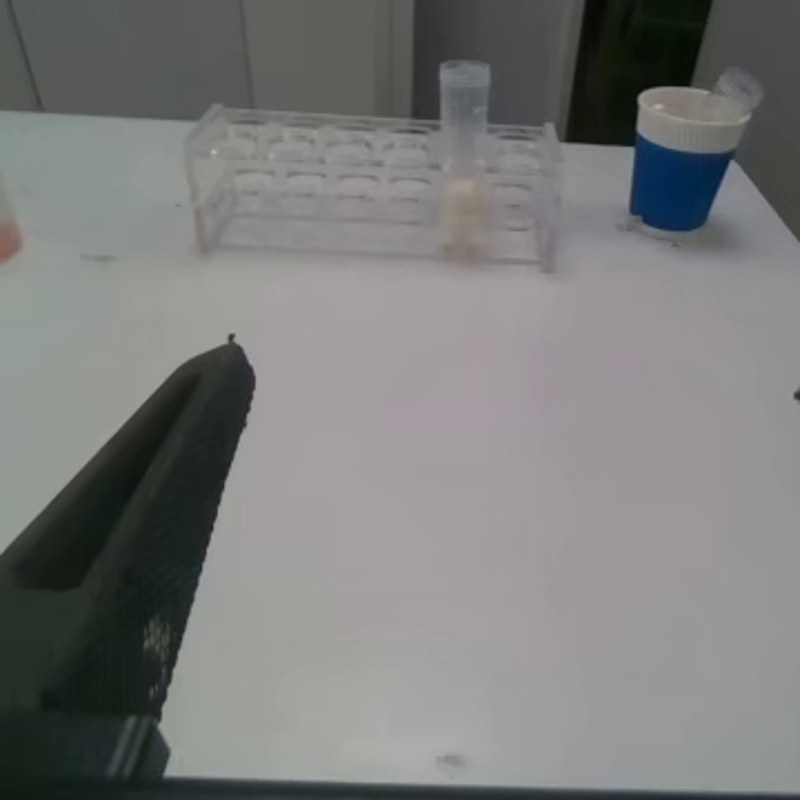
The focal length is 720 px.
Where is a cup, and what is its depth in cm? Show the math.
Pixel: (690, 125)
Endpoints: (684, 233), (695, 89)
Span in the image = sqrt((695 - 684)^2 + (233 - 89)^2) = 144 px
Real span ≈ 10.2 cm
Depth = focal length * real span / span in the image = 720 * 10.2 / 144 = 51.0 cm
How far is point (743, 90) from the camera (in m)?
0.489
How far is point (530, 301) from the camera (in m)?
0.460
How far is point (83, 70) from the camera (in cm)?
131.1
